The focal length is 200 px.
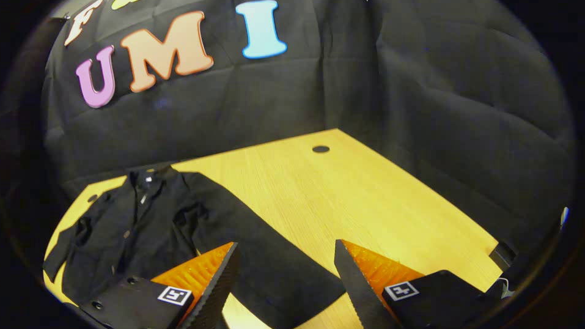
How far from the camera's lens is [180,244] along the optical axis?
282 mm

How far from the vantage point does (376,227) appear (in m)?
0.30

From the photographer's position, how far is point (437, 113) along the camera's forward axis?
606 mm

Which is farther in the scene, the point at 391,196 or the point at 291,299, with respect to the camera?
the point at 391,196

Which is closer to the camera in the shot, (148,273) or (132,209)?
(148,273)

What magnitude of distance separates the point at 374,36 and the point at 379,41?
0.03 m

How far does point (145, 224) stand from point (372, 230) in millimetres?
447

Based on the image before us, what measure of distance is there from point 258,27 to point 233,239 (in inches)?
30.25

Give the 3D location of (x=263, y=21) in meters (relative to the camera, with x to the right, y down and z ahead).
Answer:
(-0.096, -0.611, 0.567)

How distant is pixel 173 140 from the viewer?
2.354ft

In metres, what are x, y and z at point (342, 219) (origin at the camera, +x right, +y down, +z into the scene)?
(0.088, 0.106, 0.332)

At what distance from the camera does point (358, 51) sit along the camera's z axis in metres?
0.69

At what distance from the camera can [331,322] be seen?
0.16 m

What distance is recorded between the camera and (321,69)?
0.70m

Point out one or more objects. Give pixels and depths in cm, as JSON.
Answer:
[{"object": "jacket", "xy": [138, 234], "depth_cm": 29.9}]

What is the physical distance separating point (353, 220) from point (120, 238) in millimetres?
471

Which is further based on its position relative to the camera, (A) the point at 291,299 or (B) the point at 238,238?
(B) the point at 238,238

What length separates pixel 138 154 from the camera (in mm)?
701
